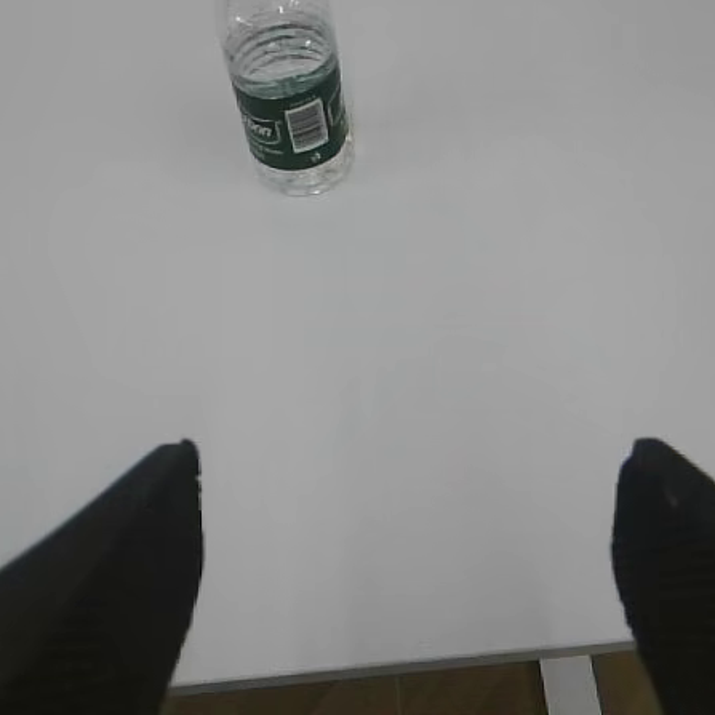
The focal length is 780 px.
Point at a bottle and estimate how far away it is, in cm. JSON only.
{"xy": [285, 85], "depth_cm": 40.1}
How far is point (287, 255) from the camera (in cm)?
44.2
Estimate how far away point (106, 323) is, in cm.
41.8
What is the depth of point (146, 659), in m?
0.10
